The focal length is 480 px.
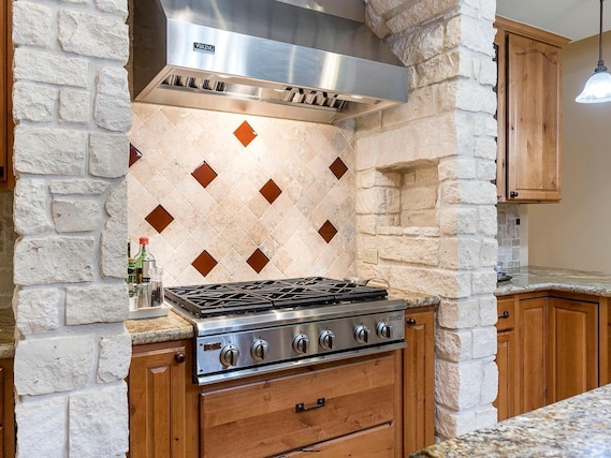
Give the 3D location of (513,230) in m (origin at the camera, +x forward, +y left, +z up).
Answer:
(3.71, -1.59, -0.01)

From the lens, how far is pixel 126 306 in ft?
4.91

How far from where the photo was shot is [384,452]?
2164 millimetres

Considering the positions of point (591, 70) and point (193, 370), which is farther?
point (591, 70)

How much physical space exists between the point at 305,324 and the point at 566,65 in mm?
3721

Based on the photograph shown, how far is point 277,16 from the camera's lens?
2254 millimetres

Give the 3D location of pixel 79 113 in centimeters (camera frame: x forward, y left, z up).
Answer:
(141, 67, 34)

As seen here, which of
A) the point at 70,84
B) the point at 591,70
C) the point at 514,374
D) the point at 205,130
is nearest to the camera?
the point at 70,84

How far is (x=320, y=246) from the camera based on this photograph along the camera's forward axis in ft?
9.09

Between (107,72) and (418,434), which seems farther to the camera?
(418,434)

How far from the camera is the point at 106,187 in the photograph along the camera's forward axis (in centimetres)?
145

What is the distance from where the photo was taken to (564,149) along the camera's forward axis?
169 inches

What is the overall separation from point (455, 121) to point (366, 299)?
0.92 metres

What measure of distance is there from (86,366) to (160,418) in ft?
1.18

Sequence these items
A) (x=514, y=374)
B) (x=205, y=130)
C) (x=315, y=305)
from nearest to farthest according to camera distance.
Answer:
1. (x=315, y=305)
2. (x=205, y=130)
3. (x=514, y=374)

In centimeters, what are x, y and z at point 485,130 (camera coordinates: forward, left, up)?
(234, -87, 48)

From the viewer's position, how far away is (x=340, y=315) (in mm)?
1978

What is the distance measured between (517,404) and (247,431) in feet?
5.90

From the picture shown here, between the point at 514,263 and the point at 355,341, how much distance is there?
7.22ft

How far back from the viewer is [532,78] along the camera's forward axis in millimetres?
3215

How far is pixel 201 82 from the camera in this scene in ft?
7.15

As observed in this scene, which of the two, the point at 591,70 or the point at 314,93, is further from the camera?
the point at 591,70

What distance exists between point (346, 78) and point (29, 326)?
1.63 m
